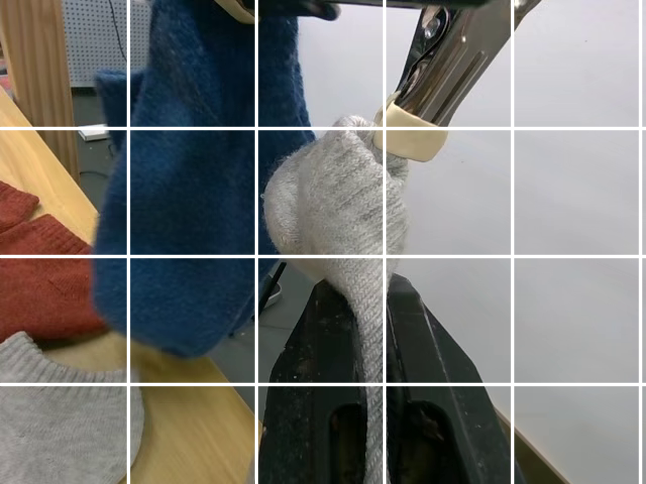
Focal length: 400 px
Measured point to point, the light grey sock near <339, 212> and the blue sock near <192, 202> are 0.089 m apart.
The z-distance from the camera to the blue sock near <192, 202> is 0.145 m.
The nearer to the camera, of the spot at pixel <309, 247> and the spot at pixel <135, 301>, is the spot at pixel <309, 247>.
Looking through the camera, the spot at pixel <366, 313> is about 0.068 m away.
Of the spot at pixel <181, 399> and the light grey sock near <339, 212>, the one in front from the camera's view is the light grey sock near <339, 212>.
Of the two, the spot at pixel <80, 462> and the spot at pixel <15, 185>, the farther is the spot at pixel <15, 185>.
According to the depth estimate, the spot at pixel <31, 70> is 0.354 m from the camera.
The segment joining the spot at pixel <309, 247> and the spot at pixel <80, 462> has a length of 0.171 m.
